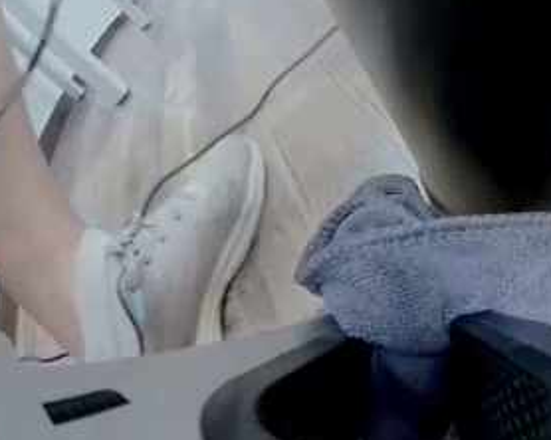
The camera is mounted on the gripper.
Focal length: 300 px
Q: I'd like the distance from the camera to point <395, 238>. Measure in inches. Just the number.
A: 3.2
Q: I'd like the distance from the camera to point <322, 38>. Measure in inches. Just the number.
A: 15.7
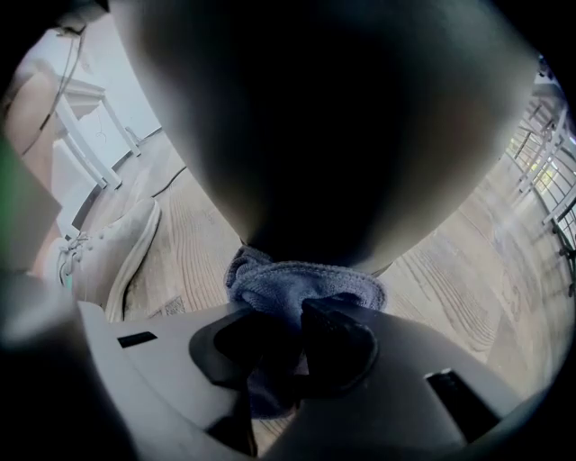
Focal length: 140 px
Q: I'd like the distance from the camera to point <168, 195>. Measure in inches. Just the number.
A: 9.6
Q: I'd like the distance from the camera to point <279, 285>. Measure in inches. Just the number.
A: 3.4
